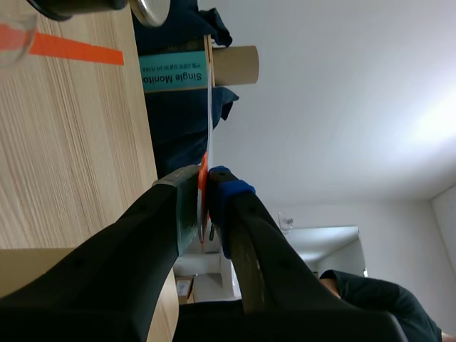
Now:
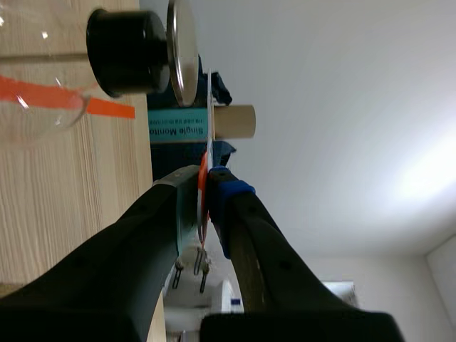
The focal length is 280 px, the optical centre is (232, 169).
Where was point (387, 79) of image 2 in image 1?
[407, 11]
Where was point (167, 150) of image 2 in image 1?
[164, 99]
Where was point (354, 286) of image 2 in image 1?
[358, 230]
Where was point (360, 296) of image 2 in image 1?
[364, 239]
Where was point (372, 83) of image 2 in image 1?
[390, 17]
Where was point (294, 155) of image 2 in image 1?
[301, 102]
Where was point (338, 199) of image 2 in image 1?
[346, 147]
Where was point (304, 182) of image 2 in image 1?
[311, 130]
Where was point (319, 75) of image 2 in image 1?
[330, 10]
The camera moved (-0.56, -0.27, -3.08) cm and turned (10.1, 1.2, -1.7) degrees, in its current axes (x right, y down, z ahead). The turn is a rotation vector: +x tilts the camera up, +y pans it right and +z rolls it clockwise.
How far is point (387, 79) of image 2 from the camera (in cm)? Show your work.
Same point in image 1: (407, 11)
Lens distortion: small
Corrected for the turn = (407, 11) rotated by (-10.1, -1.2, 1.7) degrees = (390, 77)
Shift in x = 390 - 387 = 3 px, too small to triangulate
Estimated depth ≈ 110.1 cm
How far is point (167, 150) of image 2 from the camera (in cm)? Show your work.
Same point in image 1: (164, 99)
Lens distortion: small
Corrected for the turn = (164, 99) rotated by (-10.1, -1.2, 1.7) degrees = (161, 147)
Shift in x = 161 - 167 = -6 px, too small to triangulate
Estimated depth ≈ 56.3 cm
